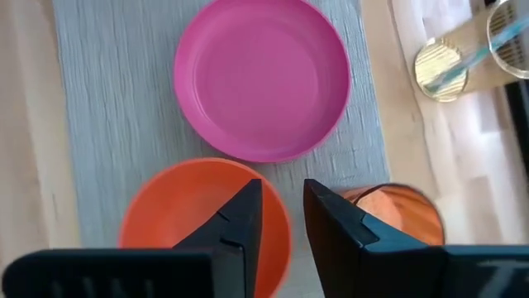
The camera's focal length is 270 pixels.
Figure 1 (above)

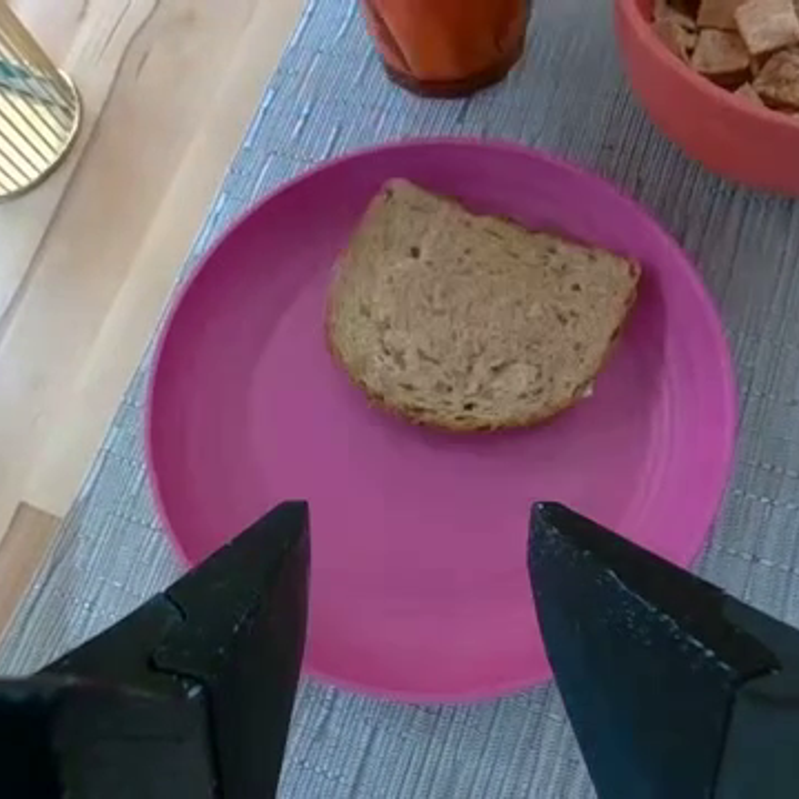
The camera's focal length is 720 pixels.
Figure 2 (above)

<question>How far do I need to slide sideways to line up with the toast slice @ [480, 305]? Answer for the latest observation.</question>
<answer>It comes to 32mm to the right.</answer>
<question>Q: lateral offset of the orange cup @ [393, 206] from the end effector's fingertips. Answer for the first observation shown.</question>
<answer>About 113mm to the right.</answer>
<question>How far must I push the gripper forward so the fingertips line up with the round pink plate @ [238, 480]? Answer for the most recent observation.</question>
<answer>Around 135mm to go.</answer>
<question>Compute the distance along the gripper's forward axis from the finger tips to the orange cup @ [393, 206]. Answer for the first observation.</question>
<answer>Approximately 125mm.</answer>
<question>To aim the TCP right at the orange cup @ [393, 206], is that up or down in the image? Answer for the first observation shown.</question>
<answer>It's down.</answer>
